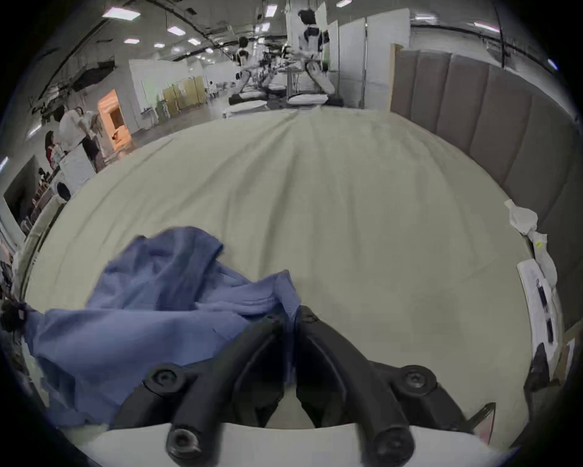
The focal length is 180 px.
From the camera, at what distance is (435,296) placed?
0.387 feet

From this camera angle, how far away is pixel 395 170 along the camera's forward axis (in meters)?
0.25

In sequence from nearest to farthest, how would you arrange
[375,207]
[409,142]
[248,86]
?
[375,207] → [409,142] → [248,86]

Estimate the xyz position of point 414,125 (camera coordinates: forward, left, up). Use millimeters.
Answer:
(475, -470, 413)

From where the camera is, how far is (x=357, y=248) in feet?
0.52

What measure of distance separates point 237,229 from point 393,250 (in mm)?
164

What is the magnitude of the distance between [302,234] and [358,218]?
0.07 metres

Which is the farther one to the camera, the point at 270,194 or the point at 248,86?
the point at 248,86

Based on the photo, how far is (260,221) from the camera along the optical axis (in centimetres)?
18.9

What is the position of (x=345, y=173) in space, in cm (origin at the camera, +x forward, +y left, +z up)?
(24.4, -8.0, 8.9)

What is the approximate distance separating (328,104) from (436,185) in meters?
2.06

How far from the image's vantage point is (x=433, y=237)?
0.520 feet

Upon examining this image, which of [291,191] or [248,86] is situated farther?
[248,86]

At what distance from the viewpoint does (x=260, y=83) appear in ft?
10.53

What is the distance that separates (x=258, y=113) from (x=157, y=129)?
19.501 feet

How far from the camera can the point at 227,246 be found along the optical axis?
0.17 meters

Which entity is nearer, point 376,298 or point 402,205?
point 376,298

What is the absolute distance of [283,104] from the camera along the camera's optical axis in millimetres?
2849

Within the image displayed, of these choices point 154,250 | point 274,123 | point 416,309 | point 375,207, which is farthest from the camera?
point 274,123

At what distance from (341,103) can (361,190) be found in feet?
7.21

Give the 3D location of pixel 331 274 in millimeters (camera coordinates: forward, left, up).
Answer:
(145, -34, -35)

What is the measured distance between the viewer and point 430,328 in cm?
10.1

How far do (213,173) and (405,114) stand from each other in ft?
2.61
